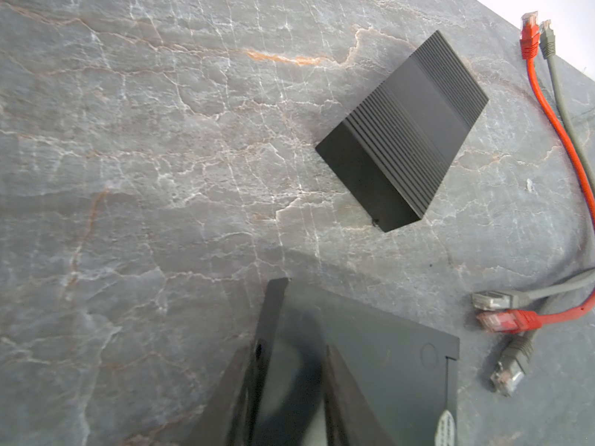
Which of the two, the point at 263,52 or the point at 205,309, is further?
the point at 263,52

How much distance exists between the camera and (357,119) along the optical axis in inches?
5.29

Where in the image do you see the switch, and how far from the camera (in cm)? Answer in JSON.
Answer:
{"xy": [385, 348], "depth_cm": 11.0}

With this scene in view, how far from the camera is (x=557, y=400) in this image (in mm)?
200

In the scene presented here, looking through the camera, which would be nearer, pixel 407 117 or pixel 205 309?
pixel 205 309

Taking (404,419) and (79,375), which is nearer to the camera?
(79,375)

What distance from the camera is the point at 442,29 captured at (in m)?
0.257

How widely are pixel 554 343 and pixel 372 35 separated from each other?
274 mm

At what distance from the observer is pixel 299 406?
0.086 m

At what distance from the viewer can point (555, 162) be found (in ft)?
0.969

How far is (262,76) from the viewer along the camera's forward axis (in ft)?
0.490

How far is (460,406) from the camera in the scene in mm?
158

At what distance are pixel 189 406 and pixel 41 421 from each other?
4.7 cm

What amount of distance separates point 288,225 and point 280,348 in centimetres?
6.2

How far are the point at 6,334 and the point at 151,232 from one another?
54 millimetres

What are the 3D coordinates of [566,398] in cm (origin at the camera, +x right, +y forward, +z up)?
(20.3, 20.4, -12.5)

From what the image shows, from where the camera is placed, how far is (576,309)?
20.5cm

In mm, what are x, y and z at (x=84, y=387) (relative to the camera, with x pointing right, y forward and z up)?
(-76, 86, -55)
